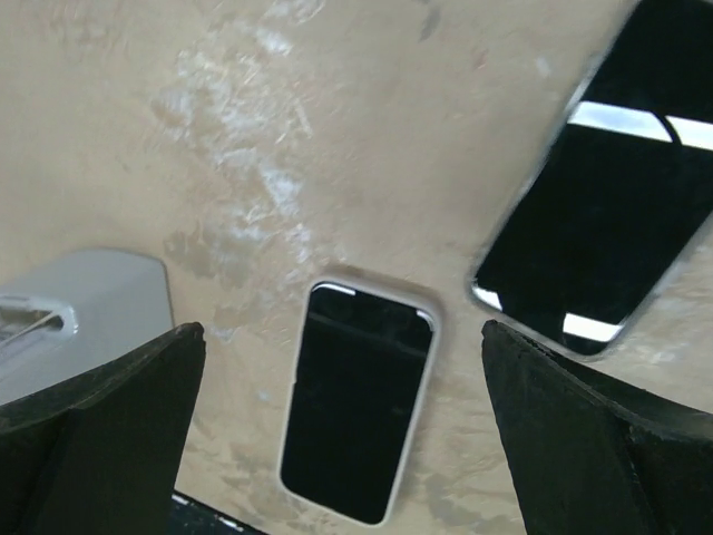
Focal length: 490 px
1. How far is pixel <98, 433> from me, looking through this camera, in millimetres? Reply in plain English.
Seen from the camera, pixel <98, 433> lies at a depth of 84 mm.
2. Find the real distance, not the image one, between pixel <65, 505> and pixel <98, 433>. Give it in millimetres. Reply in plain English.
Pixel <65, 505> and pixel <98, 433> sit about 13 mm from each other.
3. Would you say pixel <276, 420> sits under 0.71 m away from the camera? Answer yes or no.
Yes
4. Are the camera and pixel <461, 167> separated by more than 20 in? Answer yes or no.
No
